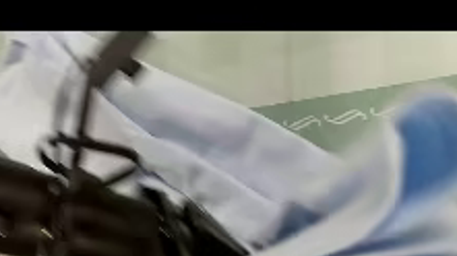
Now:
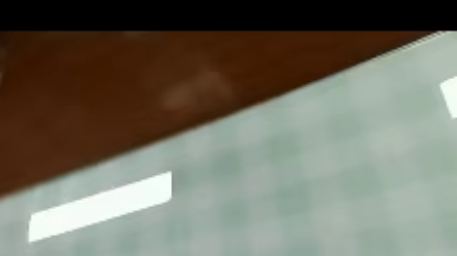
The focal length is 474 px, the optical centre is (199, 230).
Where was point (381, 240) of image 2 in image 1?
out of view
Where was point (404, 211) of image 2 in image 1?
out of view
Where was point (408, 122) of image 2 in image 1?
out of view
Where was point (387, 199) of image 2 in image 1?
out of view
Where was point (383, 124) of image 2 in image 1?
out of view
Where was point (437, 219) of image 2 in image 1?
out of view
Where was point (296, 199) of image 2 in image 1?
out of view
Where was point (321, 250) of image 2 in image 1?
out of view
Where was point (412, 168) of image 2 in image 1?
out of view
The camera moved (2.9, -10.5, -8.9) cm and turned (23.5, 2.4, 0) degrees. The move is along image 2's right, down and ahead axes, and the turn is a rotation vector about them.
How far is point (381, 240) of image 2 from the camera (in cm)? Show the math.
In image 1: out of view, so can't triangulate
Estimated depth ≈ 46.8 cm
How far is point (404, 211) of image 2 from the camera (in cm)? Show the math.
In image 1: out of view, so can't triangulate
Estimated depth ≈ 46.8 cm
